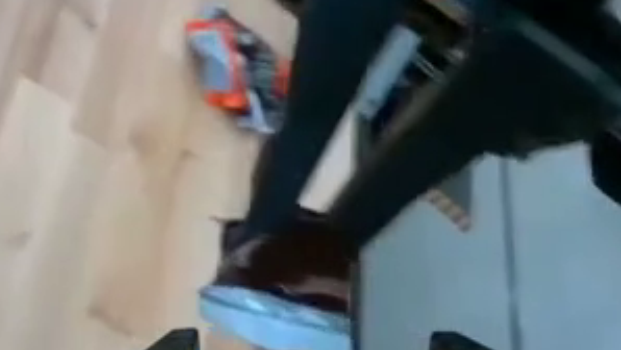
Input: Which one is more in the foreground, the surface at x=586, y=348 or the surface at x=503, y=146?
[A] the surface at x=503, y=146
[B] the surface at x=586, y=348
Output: [A] the surface at x=503, y=146
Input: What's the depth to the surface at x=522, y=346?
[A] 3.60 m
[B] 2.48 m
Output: [B] 2.48 m
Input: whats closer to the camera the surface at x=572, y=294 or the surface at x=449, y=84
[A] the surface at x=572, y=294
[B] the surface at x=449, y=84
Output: [B] the surface at x=449, y=84
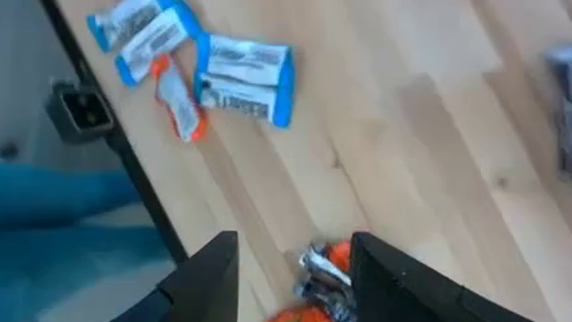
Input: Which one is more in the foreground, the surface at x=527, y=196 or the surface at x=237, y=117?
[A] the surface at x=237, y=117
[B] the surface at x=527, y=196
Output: [B] the surface at x=527, y=196
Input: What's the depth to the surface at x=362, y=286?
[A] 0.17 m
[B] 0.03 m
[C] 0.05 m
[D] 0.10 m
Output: [D] 0.10 m
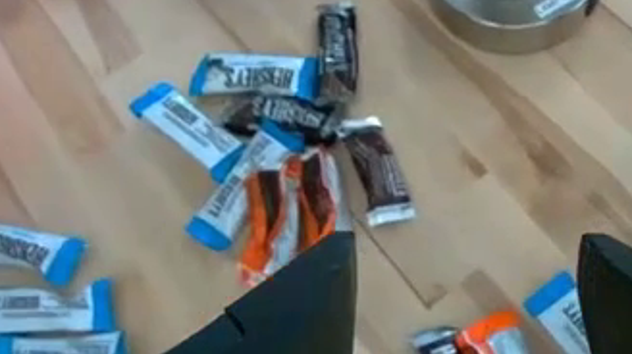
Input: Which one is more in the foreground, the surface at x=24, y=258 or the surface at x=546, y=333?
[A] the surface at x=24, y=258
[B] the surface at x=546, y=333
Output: [B] the surface at x=546, y=333
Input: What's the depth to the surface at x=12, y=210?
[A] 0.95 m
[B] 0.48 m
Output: [B] 0.48 m
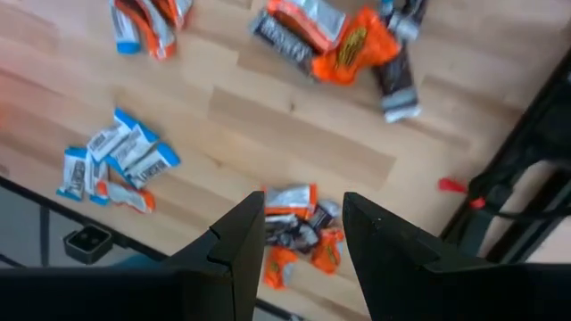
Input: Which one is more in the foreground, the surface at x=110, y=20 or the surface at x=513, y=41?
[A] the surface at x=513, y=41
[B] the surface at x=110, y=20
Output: [A] the surface at x=513, y=41
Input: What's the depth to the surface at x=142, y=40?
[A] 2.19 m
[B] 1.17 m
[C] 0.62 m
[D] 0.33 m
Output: [D] 0.33 m
